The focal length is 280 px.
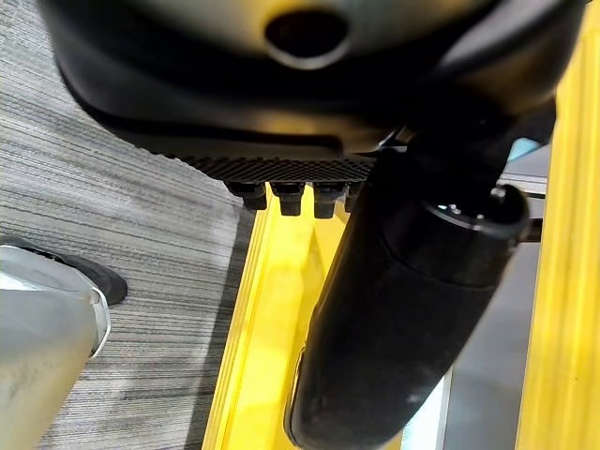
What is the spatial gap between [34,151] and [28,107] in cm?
7.0

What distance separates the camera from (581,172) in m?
0.173

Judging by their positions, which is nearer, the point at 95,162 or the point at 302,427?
the point at 302,427

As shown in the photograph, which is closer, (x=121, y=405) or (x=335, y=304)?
(x=335, y=304)

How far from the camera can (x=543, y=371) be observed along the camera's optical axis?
0.168 m

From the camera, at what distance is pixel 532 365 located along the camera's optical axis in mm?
174

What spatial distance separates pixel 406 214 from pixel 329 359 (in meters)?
0.050

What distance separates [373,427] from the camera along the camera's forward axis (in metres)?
0.094

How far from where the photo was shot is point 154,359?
0.560 metres

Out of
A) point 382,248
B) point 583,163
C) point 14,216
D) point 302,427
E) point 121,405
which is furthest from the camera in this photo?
point 121,405

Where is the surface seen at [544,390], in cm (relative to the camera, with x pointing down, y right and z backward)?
(8.9, 13.6, -16.6)

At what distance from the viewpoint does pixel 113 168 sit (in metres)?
0.509

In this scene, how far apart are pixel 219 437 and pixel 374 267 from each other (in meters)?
0.480

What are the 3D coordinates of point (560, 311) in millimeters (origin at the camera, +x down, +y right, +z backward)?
(43, 146, -167)

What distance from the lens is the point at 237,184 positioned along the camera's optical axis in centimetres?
12.3

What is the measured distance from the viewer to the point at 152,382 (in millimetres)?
559

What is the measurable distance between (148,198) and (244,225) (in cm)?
19.8

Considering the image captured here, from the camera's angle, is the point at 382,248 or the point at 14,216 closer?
the point at 382,248

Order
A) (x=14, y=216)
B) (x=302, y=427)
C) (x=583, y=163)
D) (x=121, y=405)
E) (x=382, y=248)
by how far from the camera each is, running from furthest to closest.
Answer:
(x=121, y=405), (x=14, y=216), (x=583, y=163), (x=302, y=427), (x=382, y=248)

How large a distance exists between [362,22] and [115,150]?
1.994ft

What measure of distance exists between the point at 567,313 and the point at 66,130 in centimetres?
67.9

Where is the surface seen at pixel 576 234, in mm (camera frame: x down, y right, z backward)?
(-2, 157, -168)

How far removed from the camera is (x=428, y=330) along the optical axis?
7.4 cm
